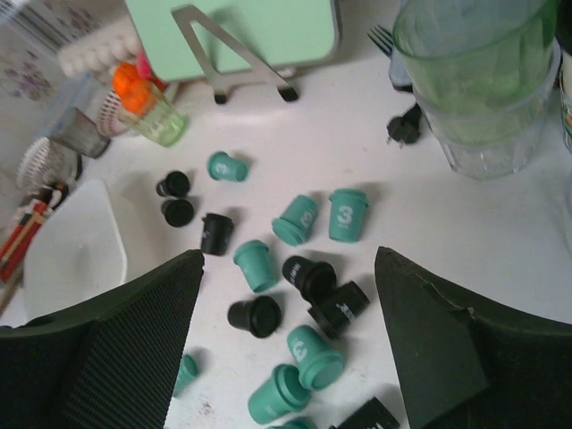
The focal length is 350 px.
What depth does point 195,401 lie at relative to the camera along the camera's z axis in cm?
32.5

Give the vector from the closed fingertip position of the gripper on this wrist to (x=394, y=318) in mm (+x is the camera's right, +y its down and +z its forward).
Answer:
(43, 18, -25)

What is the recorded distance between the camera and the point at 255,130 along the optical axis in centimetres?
46.0

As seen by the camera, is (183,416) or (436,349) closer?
(436,349)

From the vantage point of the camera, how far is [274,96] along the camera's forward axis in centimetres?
47.0

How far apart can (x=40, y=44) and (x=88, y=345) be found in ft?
3.184

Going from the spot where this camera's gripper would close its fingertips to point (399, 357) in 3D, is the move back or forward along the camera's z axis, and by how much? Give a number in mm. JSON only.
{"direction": "back", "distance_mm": 30}

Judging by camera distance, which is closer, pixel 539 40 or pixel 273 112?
pixel 539 40

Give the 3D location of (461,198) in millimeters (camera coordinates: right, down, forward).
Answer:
(140, -14, 283)

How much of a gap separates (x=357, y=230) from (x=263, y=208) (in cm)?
12.5

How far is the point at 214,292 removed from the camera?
372 millimetres

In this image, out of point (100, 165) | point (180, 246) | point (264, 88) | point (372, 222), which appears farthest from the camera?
point (100, 165)

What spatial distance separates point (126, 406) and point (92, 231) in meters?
0.529

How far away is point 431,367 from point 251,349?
0.252 meters

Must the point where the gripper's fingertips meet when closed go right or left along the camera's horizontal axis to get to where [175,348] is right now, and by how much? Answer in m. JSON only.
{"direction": "left", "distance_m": 0.032}

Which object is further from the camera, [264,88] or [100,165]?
[100,165]

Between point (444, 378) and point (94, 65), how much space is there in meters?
0.858

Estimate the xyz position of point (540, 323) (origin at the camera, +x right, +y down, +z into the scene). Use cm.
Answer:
(5.2, 2.2, 7.1)

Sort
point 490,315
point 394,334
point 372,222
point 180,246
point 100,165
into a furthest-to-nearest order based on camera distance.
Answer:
point 100,165 → point 180,246 → point 372,222 → point 394,334 → point 490,315

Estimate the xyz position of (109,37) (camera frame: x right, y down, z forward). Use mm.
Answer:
(-344, -343, 668)

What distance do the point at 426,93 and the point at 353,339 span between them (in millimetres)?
187

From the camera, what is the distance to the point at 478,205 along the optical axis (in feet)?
0.900

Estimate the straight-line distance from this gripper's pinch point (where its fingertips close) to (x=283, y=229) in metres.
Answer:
0.173

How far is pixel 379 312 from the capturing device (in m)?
0.277

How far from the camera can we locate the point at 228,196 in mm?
429

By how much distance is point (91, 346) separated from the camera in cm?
7.0

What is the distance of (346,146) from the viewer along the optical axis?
370mm
